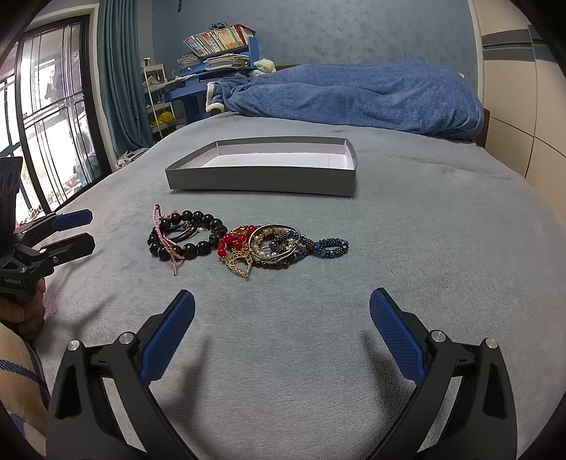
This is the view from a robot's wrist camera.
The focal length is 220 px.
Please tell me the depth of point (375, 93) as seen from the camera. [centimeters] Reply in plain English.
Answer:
The camera sees point (375, 93) at a depth of 78.6 cm.
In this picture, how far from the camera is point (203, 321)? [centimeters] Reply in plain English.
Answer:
The range from the camera to point (203, 321) is 13.8 cm.
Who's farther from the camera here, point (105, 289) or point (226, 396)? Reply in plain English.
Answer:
From the camera's viewpoint, the farther of point (105, 289) and point (226, 396) is point (105, 289).
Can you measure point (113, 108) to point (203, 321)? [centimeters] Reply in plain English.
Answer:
The real-world distance between point (113, 108) and point (203, 321) is approximately 219.3 cm.
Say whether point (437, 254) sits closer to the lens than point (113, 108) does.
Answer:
yes
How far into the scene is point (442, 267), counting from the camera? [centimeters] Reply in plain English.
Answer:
Looking through the camera, point (442, 267) is about 15.7 cm away.
